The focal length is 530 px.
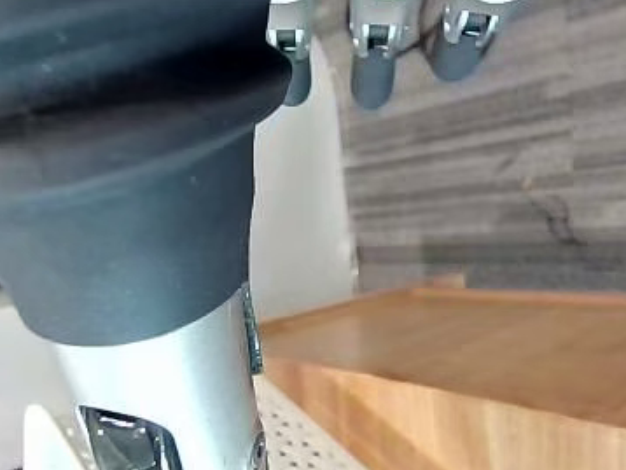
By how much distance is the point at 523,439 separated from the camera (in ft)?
0.695

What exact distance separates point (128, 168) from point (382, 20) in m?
0.129

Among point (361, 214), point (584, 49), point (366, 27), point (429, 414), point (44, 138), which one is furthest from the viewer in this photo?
point (361, 214)

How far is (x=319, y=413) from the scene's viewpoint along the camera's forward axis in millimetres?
293

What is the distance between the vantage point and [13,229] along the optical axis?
48mm

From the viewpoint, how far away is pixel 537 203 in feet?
2.195

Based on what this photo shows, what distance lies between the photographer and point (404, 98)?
0.798 metres

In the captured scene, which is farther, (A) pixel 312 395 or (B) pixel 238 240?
(A) pixel 312 395

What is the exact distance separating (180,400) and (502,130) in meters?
0.698

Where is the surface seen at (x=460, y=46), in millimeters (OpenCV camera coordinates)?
(47, -61, 173)

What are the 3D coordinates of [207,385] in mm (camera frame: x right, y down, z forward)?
(-13, 18, 65)

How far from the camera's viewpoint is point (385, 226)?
2.781 ft

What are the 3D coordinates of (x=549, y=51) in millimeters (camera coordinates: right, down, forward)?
(278, -217, 639)

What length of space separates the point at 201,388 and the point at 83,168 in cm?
3.2

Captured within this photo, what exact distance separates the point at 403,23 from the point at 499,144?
586mm

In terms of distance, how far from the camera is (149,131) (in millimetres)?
45

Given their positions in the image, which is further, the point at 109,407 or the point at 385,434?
the point at 385,434

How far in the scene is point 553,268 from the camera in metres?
0.664

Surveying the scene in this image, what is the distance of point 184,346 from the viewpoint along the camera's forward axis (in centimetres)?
6.1

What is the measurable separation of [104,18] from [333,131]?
0.857 meters

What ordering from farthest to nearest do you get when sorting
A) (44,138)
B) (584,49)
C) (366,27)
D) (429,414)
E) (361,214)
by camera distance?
(361,214)
(584,49)
(429,414)
(366,27)
(44,138)

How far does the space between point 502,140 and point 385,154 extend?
19.1 cm
